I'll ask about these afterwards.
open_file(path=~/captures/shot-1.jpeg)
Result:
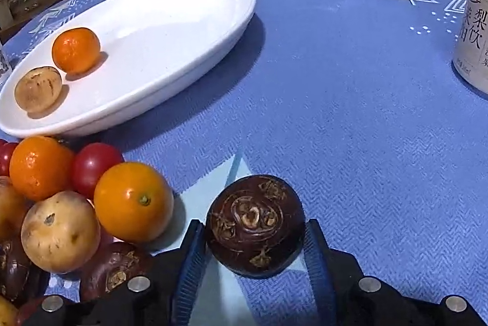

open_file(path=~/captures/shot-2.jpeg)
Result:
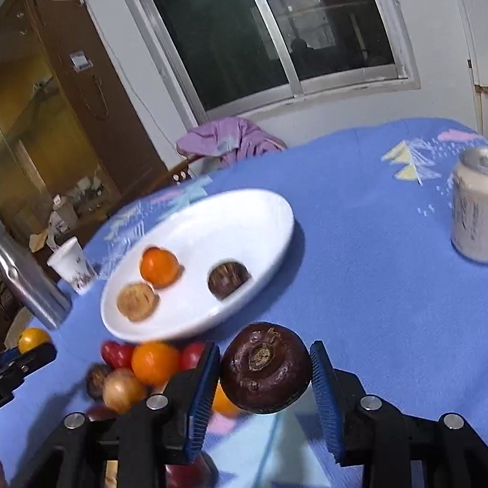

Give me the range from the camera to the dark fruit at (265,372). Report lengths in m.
0.113
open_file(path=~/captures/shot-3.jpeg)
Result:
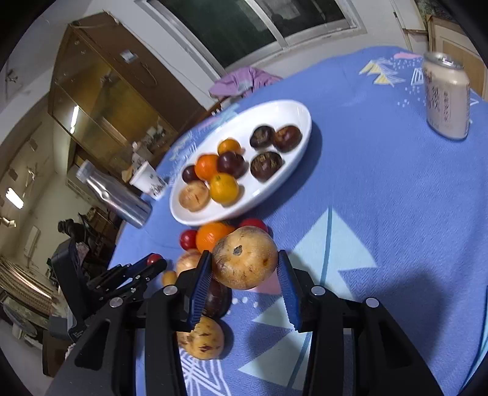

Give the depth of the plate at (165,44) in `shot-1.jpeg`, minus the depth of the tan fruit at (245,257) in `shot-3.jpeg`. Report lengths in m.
0.139
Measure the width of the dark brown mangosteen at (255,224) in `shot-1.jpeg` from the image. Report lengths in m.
0.040
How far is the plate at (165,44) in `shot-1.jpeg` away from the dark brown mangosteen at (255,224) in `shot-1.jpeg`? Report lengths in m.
0.201
